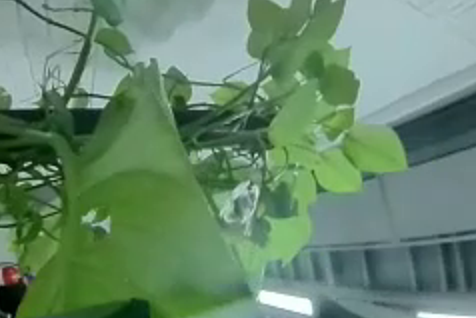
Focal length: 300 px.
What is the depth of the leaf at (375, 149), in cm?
67.2
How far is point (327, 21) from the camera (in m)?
0.37
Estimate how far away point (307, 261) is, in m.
3.81
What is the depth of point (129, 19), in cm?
68.5
